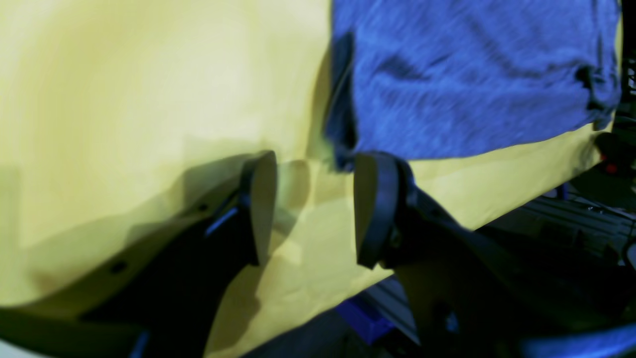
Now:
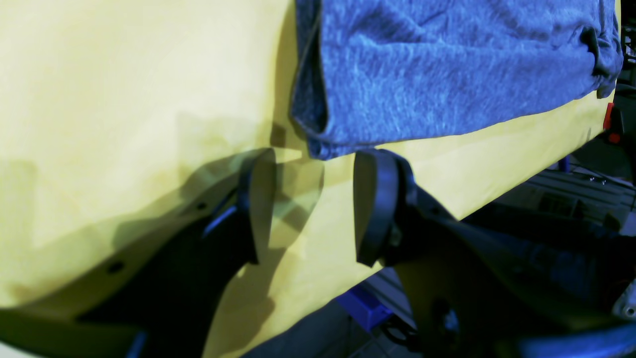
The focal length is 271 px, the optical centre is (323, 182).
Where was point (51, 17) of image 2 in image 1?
[165, 55]
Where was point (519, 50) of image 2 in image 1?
[515, 88]
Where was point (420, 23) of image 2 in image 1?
[429, 64]
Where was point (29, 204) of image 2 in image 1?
[127, 193]
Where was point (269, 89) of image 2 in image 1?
[308, 112]
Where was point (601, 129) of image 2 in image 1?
[598, 160]
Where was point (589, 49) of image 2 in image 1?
[584, 85]
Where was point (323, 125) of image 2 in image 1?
[350, 143]
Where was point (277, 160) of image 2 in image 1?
[309, 170]
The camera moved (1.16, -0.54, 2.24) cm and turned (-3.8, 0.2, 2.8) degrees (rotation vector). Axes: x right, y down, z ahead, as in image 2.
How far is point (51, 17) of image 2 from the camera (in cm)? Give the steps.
Match in image 1: (165, 55)
Lens distortion: too large to triangulate
Estimated depth ≈ 6.6 cm
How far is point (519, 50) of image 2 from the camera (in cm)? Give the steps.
Match in image 1: (515, 88)
Lens distortion: small
Without the rotation = (515, 88) rotated by (3.8, -0.2, -2.8) degrees = (513, 58)
Parallax in y = 58 − 50 = 8 px, too small to triangulate
Estimated depth ≈ 17.6 cm
